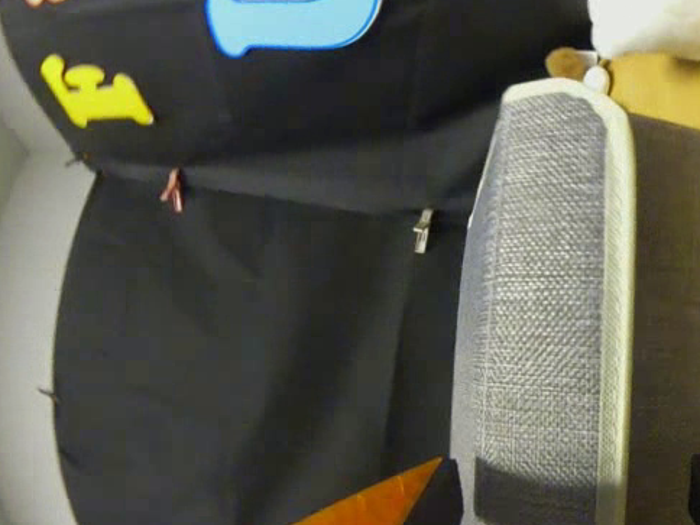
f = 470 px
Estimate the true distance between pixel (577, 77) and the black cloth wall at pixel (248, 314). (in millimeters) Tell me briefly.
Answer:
That's roughly 902mm.
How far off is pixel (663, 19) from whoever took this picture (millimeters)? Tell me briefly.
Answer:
215mm from the camera.
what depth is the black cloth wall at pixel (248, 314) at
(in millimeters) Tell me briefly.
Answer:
Somewhere near 1126mm.
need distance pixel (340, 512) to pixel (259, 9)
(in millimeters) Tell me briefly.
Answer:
About 770mm, straight-line.
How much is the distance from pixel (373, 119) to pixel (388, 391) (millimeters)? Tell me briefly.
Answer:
approx 642mm
